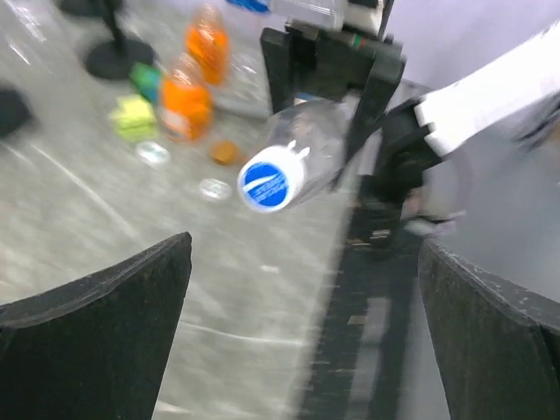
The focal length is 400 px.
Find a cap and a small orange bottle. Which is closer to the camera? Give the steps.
Cap: pixel (271, 179), depth: about 19.6 cm
Small orange bottle: pixel (206, 38), depth: about 57.1 cm
Compare the depths: 19.6 < 57.1
Answer: cap
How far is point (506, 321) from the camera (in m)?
0.08
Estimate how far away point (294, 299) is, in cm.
46.3
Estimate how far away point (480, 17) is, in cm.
64.7
